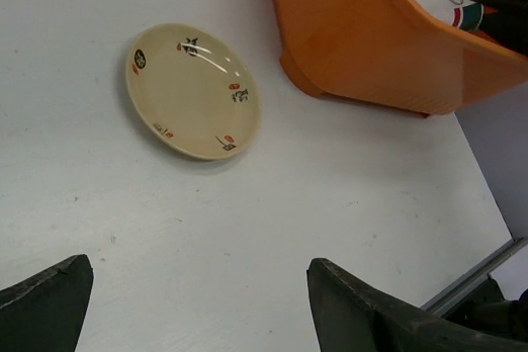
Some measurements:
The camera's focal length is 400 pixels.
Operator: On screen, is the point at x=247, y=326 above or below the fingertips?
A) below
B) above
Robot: A
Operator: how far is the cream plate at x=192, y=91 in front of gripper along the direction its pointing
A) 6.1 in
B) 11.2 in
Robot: B
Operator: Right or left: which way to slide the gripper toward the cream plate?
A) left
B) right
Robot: A
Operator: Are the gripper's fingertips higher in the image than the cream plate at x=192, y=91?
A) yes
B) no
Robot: B
